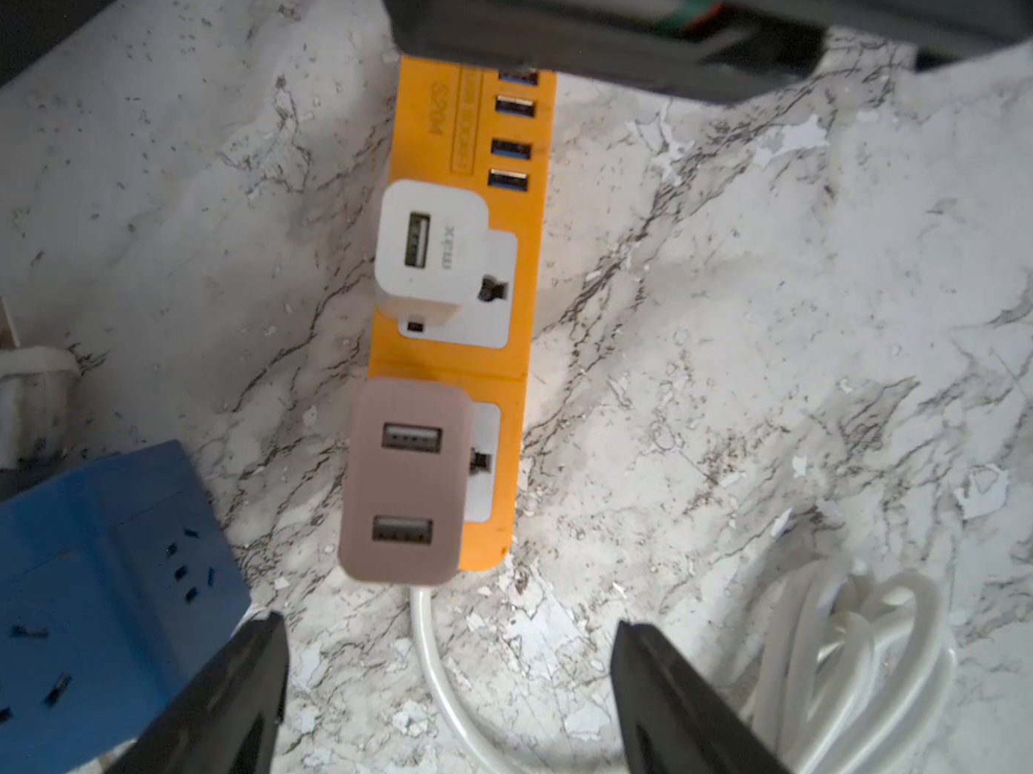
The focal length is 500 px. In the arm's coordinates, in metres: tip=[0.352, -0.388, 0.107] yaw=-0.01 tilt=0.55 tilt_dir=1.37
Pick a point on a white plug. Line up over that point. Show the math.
White plug: pixel (432, 249)
Going straight down, the gripper lands at: (417, 528)
Error right in the picture ~ -0.001 m
Error up in the picture ~ 0.077 m
Picture right, in the arm's axes = (cos(yaw), sin(yaw)) = (cos(-0.01), sin(-0.01)) = (1.000, -0.010)
Picture up, in the arm's axes = (-sin(yaw), cos(yaw)) = (0.010, 1.000)
Move = error right * picture right + error up * picture up = -0.001 * (1.000, -0.010) + 0.077 * (0.010, 1.000) = (0.000, 0.077) m
Target = tip + move = (0.352, -0.388) + (0.000, 0.077) = (0.352, -0.311) m
Length of the move = sqrt(0.000**2 + 0.077**2) = 0.077 m
Lined up before the move (within 0.02 m)? 0.077 >= 0.02, so no
